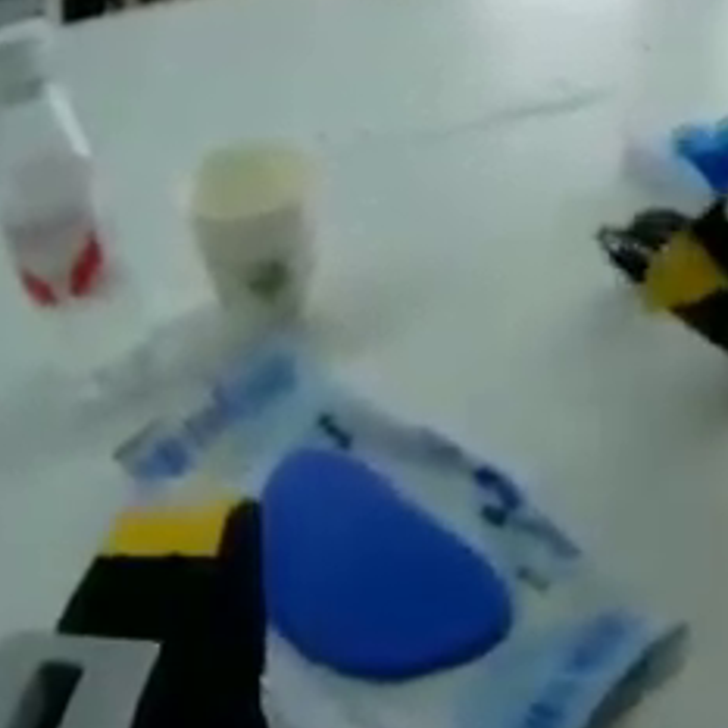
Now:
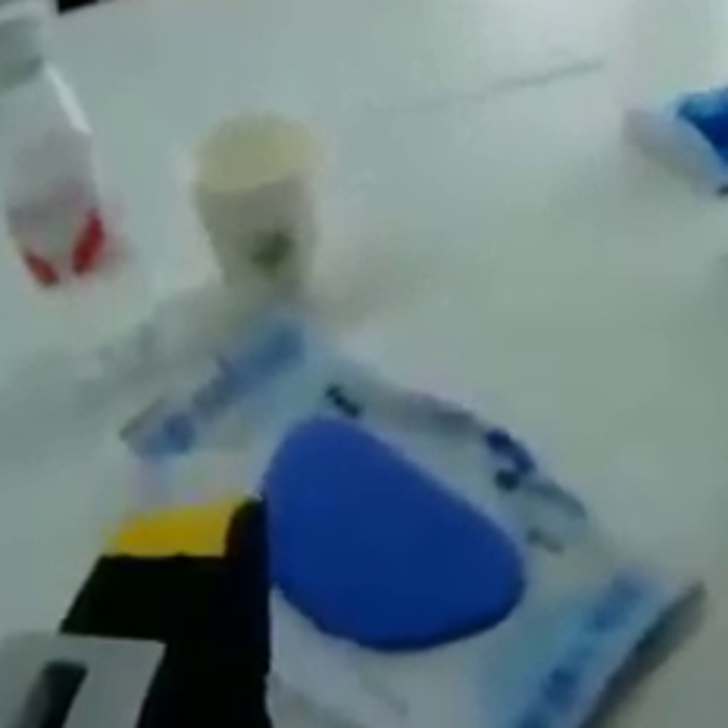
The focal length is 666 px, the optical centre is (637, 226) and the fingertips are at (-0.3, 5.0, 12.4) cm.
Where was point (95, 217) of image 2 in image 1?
[93, 240]
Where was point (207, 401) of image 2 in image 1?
[200, 427]
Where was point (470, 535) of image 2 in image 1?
[457, 568]
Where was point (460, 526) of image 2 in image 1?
[448, 558]
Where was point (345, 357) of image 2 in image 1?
[337, 388]
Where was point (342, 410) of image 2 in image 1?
[333, 440]
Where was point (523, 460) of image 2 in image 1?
[511, 497]
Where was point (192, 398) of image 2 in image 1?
[184, 424]
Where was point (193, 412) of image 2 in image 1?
[186, 438]
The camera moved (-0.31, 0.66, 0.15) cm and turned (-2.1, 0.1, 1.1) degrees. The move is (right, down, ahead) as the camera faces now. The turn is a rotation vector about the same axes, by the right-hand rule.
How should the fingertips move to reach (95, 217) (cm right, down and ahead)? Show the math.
Match in image 1: (93, 240)
Lens distortion: too large to triangulate
Depth ≈ 20.2 cm
Right of the camera ≈ -21.9 cm
Down from the camera ≈ -0.4 cm
From the fingertips = (right, down, depth) - fingertips = (-21.9, -0.4, 20.2) - (-0.3, 5.0, 12.4) = (-21.6, -5.4, 7.8) cm
Would the fingertips close on that exact spot? no
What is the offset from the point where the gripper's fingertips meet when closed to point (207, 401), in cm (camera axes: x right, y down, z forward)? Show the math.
Match in image 1: (200, 427)
Lens distortion: too large to triangulate
Depth ≈ 22.2 cm
Right of the camera ≈ -17.5 cm
Down from the camera ≈ 7.1 cm
From the fingertips = (right, down, depth) - fingertips = (-17.5, 7.1, 22.2) - (-0.3, 5.0, 12.4) = (-17.2, 2.1, 9.8) cm
Would the fingertips close on that exact spot? no
